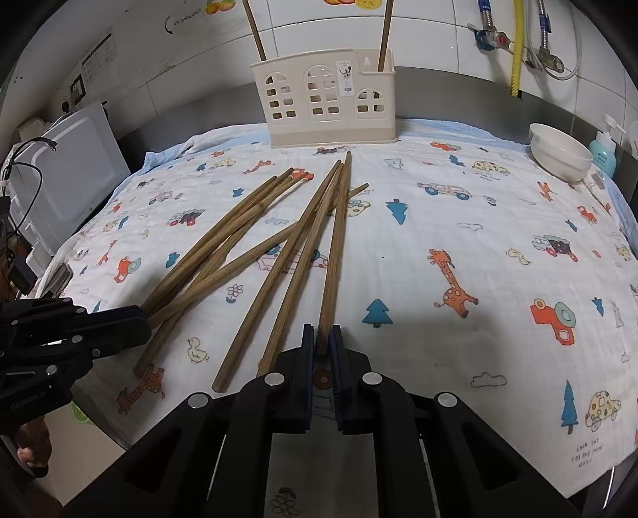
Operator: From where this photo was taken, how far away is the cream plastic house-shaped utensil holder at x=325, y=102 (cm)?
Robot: 27.3
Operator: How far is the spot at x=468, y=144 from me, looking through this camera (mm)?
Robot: 293
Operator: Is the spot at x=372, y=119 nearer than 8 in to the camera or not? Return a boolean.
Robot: False
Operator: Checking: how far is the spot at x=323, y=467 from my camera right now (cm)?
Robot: 8.4
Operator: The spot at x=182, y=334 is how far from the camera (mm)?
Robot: 144
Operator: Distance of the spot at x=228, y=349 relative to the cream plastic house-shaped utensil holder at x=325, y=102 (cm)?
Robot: 31.3
